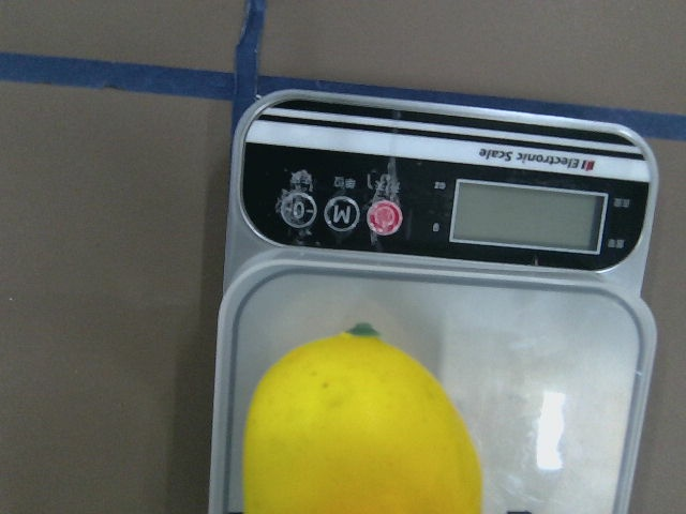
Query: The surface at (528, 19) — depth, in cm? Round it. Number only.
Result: 18
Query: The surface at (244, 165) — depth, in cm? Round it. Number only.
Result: 16
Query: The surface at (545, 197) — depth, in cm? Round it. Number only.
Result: 17
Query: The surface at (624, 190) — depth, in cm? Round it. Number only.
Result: 17
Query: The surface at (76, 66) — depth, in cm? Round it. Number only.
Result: 18
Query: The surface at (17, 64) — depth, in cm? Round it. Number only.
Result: 17
